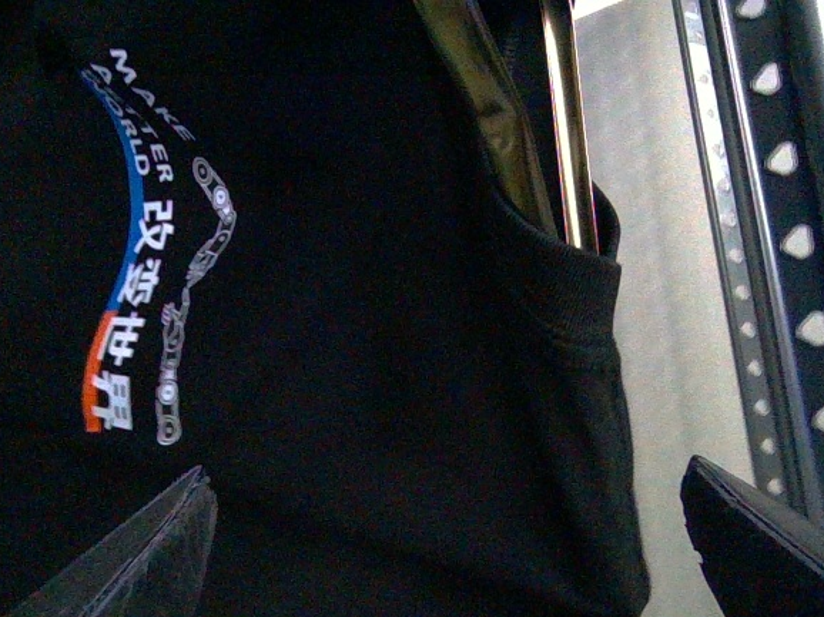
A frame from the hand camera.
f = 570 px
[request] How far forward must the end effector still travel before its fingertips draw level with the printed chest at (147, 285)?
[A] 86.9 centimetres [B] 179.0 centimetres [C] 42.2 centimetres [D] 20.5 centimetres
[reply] [D]
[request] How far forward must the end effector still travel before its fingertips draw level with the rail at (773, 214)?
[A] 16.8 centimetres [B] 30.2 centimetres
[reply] [B]
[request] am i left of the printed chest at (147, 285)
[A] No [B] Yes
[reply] [A]
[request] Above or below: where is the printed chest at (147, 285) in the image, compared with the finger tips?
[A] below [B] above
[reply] [B]
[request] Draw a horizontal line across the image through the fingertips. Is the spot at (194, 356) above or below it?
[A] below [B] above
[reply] [B]
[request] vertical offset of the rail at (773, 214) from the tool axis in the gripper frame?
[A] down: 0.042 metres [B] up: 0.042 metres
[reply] [A]
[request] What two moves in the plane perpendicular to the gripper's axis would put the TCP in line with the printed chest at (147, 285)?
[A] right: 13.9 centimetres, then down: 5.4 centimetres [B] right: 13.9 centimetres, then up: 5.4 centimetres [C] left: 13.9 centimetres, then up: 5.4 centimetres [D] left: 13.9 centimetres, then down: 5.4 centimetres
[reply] [D]
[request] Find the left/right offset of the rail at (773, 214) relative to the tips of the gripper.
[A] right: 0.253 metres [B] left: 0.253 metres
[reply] [A]
